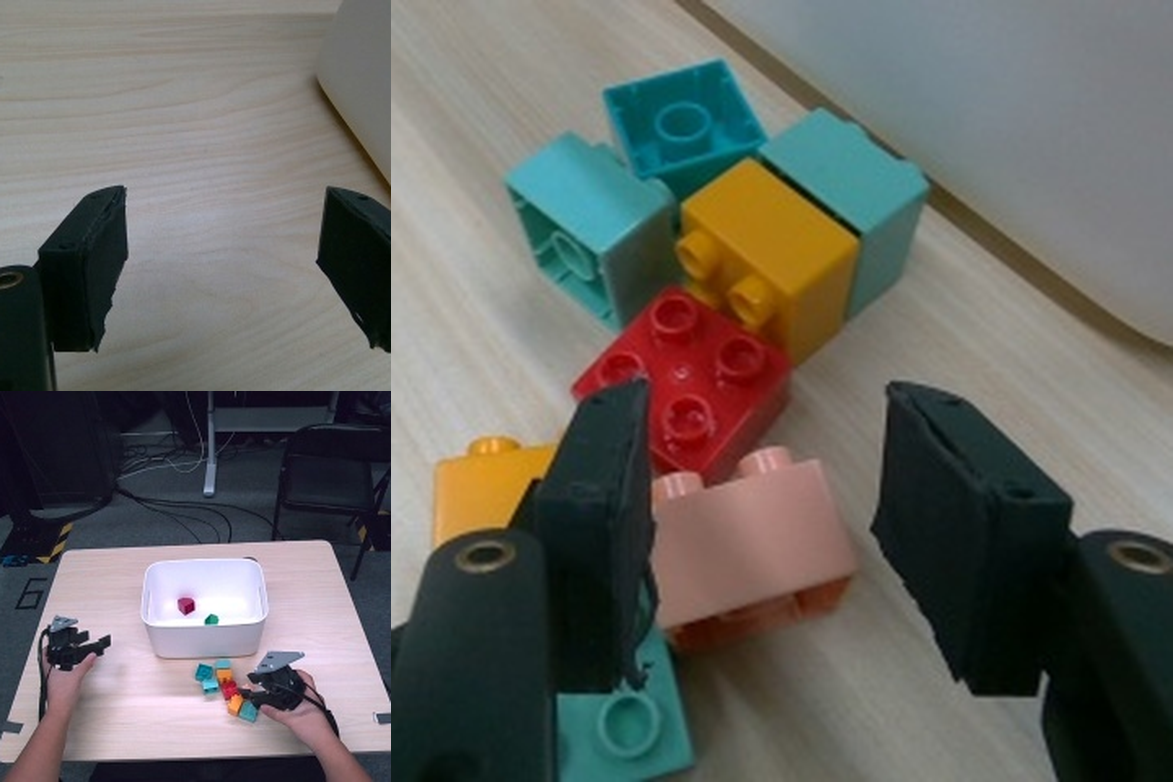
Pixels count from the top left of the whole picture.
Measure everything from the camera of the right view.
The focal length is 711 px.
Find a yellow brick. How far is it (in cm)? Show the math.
Position in the image: (767, 252)
Endpoints: (687, 199), (842, 315)
Size in the image = √((842 - 687)² + (315 - 199)²) = 194 px
Physical size ≈ 4.0 cm
Distance = focal length · physical size / size in the image = 711 · 4.0 / 194 = 14.7 cm
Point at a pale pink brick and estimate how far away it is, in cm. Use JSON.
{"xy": [748, 539], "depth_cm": 9.6}
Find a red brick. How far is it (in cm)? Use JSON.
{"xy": [692, 383], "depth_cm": 13.5}
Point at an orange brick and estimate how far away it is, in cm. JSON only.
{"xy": [480, 490], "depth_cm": 11.2}
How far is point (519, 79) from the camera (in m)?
0.209
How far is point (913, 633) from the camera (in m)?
0.131
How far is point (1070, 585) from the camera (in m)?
0.069
